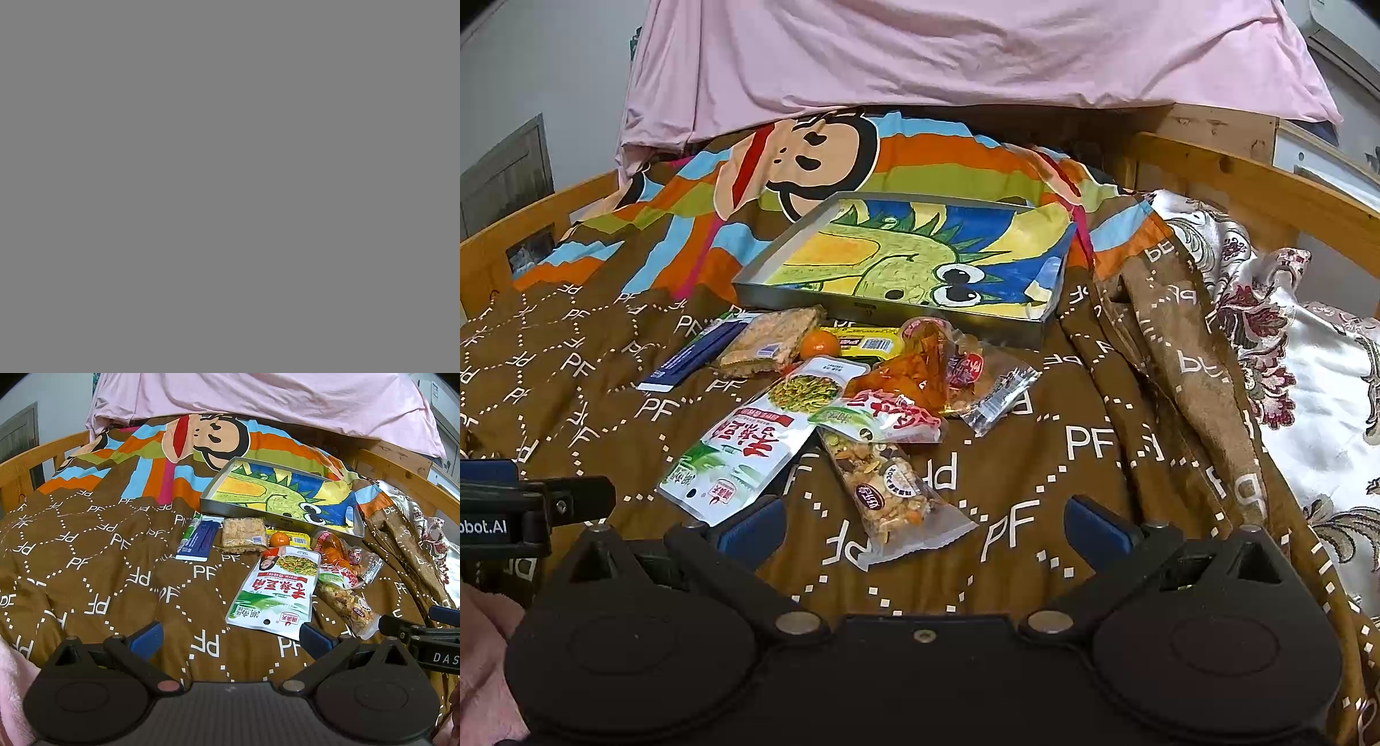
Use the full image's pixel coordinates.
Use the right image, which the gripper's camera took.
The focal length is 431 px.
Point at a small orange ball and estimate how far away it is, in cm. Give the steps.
Position in the image: (820, 343)
Endpoints: (800, 345), (839, 340)
Apparent size = sqrt((839 - 800)^2 + (345 - 340)^2) = 39 px
True size ≈ 3.3 cm
Distance from the camera = focal length * true size / apparent size = 431 * 3.3 / 39 = 36.5 cm
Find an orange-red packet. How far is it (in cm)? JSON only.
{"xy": [920, 373], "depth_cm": 28.5}
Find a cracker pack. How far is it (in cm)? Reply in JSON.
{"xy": [770, 340], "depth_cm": 36.2}
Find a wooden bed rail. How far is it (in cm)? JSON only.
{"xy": [1265, 190], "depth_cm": 32.4}
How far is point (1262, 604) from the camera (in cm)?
4.8
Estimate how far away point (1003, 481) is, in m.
0.23
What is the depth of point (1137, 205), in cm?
47.7
